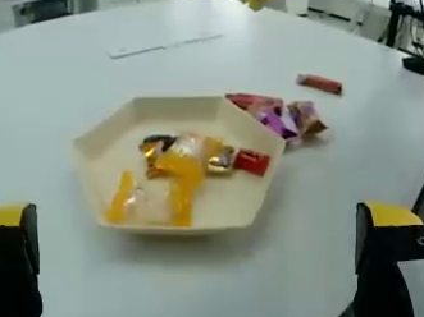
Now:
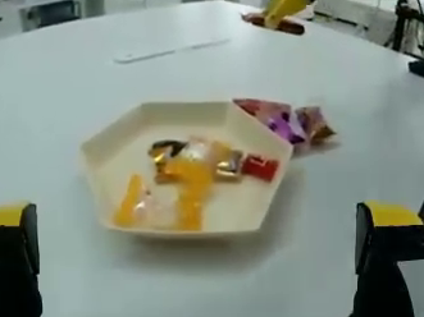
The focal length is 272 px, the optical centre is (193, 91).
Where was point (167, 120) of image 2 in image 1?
[158, 115]
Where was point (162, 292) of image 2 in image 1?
[154, 288]
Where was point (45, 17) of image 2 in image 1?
[38, 13]
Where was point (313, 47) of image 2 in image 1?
[305, 42]
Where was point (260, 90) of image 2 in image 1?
[252, 84]
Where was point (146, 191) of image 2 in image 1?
[137, 186]
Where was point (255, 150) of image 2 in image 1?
[247, 145]
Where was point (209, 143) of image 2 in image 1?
[200, 138]
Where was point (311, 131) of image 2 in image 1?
[303, 125]
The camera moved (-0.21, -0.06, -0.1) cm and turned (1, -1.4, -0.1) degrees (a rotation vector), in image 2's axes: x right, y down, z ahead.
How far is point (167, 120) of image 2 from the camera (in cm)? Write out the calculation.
In image 1: (158, 115)
Lens distortion: small
Corrected for the turn = (158, 115) rotated by (-1, 1.4, 0.1) degrees = (165, 120)
Shift in x = 165 - 167 = -2 px, too small to triangulate
Estimated depth: about 35.3 cm
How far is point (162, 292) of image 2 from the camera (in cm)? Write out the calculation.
In image 1: (154, 288)
Lens distortion: too large to triangulate
Estimated depth: about 16.3 cm
